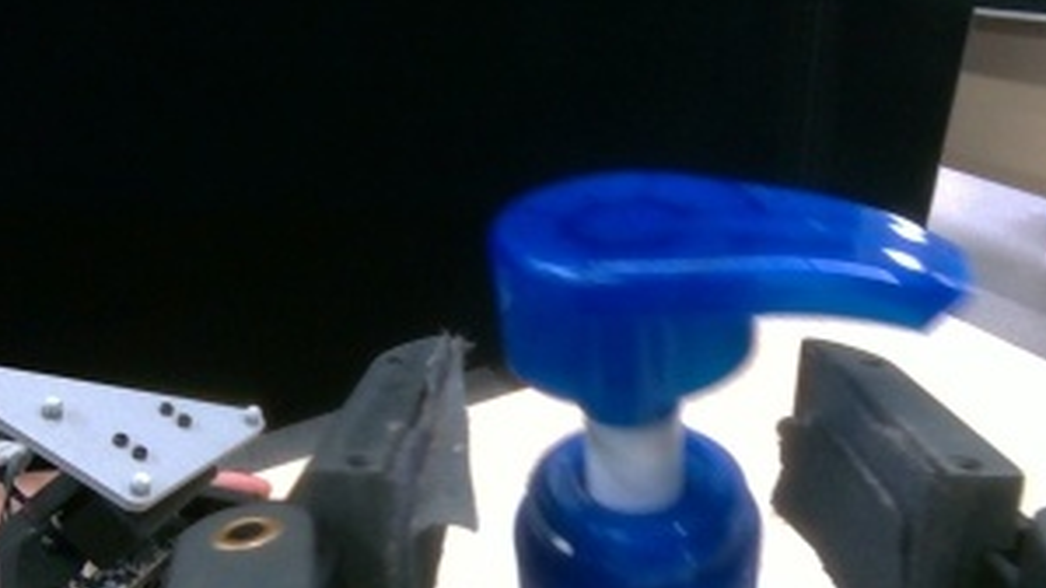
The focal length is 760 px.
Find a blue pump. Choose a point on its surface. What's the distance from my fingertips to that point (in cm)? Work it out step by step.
Where the fingertips would meet: at (615, 387), depth ≈ 11.2 cm
Blue pump: at (645, 260), depth ≈ 7.6 cm
Ahead = object depth − fingertip depth = 7.6 − 11.2 = -3.6 cm
Right of the fingertips ≈ 0.0 cm
Down from the fingertips ≈ -1.5 cm
Total distance = √(ahead² + right² + down²) = √((-3.6)² + 0.0² + (-1.5)²) = 3.9 cm
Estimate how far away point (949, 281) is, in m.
0.071
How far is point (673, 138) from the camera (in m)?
1.383
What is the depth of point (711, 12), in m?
1.311
